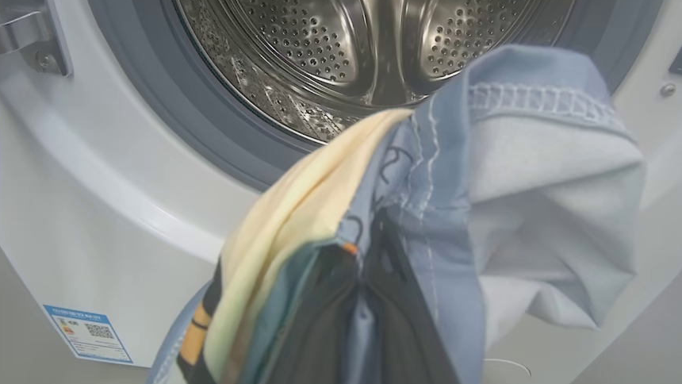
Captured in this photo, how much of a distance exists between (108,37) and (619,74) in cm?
32.5

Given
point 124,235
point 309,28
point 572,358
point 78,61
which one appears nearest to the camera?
point 78,61

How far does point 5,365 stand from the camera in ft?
1.60

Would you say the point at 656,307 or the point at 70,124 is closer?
the point at 70,124

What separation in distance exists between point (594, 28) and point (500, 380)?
0.39m

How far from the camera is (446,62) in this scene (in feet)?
1.97

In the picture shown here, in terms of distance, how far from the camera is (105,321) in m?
0.43

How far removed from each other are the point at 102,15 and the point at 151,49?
0.106 ft

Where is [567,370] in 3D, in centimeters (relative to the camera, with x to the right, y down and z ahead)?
(25.3, 20.1, 43.8)

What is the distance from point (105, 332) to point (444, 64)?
0.57 m

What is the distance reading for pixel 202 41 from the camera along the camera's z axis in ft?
1.11

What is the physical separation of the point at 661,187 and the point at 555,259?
22.9 centimetres

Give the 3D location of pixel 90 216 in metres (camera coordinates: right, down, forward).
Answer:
(-0.202, 0.019, 0.328)

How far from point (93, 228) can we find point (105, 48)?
159 mm

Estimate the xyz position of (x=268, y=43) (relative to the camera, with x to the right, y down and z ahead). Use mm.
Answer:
(-119, -240, 619)

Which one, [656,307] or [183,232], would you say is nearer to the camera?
[183,232]

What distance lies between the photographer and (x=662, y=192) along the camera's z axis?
26.5 centimetres

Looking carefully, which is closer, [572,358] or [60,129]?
[60,129]

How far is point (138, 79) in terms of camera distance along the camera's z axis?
0.26 metres

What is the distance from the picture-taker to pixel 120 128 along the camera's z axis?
0.29 m

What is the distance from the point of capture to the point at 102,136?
29.7cm

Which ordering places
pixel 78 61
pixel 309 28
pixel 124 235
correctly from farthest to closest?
pixel 309 28 → pixel 124 235 → pixel 78 61

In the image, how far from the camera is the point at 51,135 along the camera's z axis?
11.36 inches
